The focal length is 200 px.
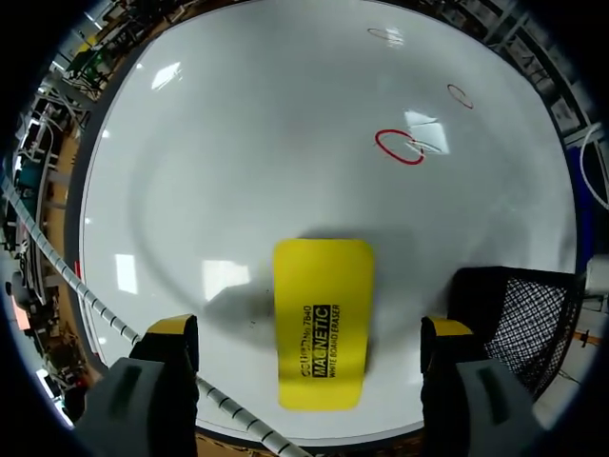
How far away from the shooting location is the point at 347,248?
9.8cm

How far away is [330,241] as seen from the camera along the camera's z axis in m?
0.098

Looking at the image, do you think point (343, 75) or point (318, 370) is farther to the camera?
point (343, 75)

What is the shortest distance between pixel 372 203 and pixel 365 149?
0.038 m

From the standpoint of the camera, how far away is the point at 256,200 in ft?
0.400

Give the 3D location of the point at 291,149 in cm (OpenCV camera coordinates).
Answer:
(-1.2, -5.5, 12.3)

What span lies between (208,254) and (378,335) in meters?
0.125

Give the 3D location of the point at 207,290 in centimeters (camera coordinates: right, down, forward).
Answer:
(-6.9, 3.9, 12.0)

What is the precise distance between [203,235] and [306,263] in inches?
2.97

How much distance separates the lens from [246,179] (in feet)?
0.403

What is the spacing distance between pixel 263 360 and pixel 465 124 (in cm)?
26.1

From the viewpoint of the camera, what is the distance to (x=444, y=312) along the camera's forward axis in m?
0.117

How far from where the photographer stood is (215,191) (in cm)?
12.3

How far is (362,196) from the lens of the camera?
0.121m

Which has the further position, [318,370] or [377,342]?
[377,342]

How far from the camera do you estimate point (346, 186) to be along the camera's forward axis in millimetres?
122

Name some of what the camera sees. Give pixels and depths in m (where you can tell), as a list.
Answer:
- eraser (323, 325): 0.095 m
- mesh (519, 315)
